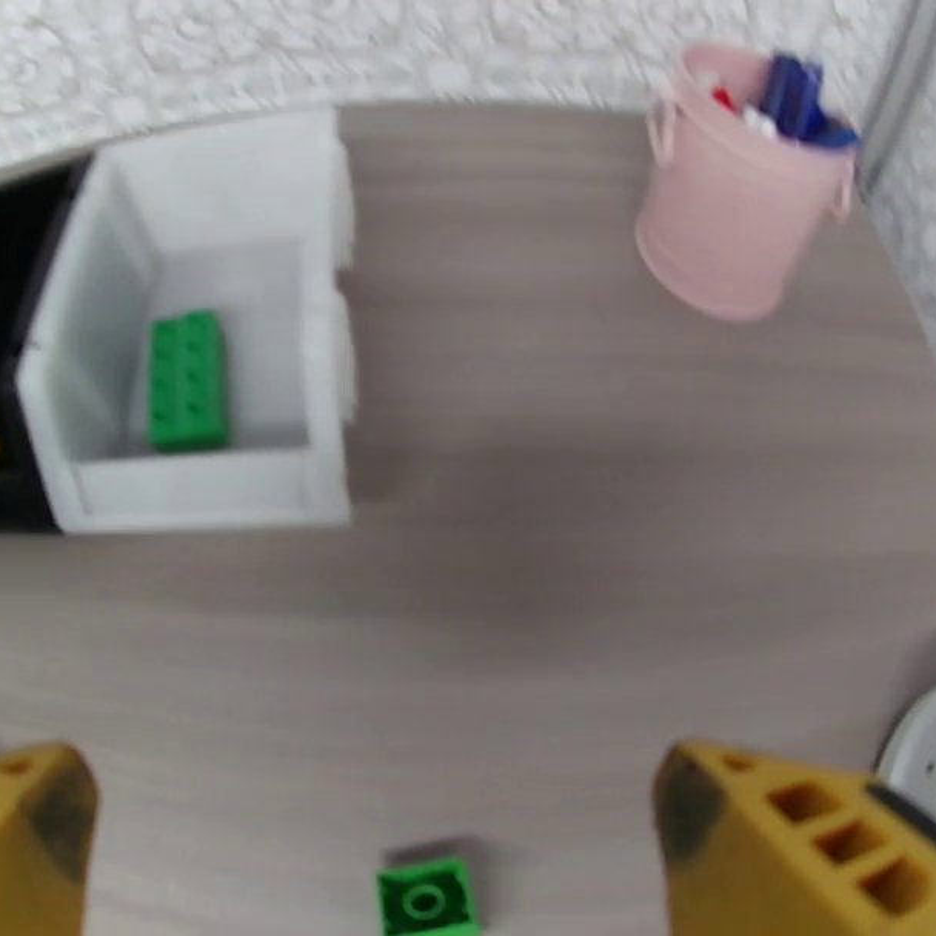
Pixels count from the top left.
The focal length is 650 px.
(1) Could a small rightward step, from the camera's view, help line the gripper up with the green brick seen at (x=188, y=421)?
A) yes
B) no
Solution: B) no
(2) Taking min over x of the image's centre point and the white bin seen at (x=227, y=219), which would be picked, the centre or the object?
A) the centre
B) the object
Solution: B) the object
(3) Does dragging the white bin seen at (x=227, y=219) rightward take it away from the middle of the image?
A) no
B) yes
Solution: A) no
